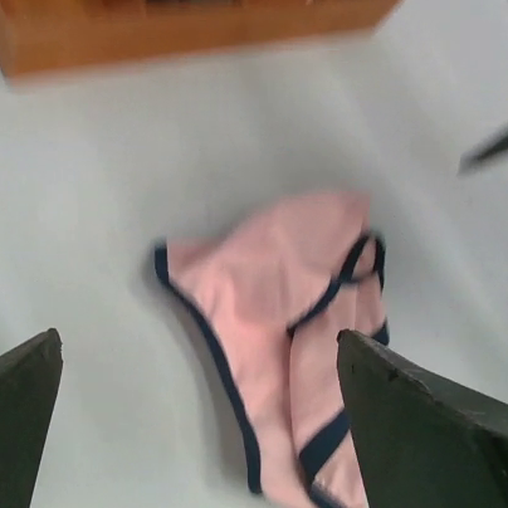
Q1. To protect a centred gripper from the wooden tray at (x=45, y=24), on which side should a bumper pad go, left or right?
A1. left

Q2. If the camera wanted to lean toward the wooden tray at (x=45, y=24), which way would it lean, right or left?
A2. left

